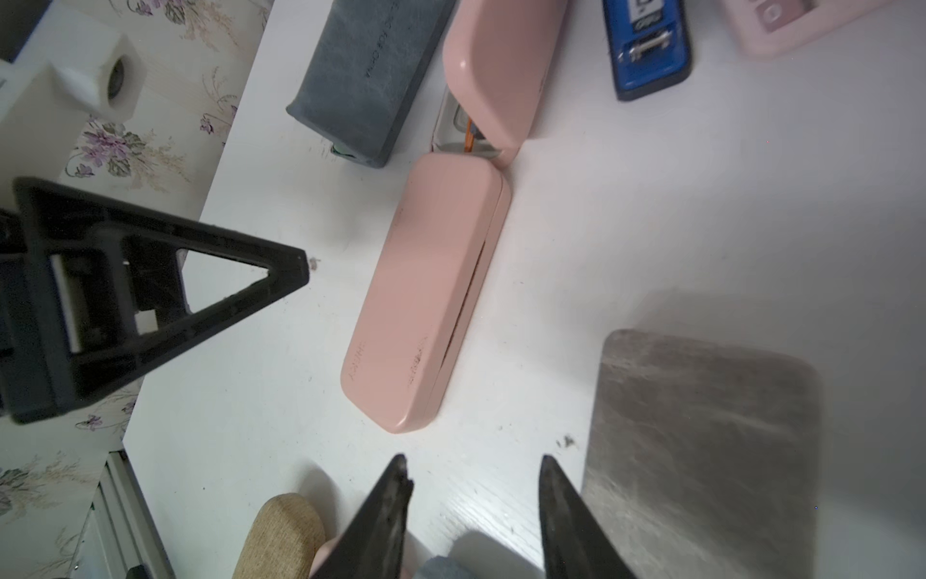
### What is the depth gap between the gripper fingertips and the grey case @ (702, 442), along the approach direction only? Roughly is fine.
15 mm

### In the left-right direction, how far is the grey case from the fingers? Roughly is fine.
right: 81 mm

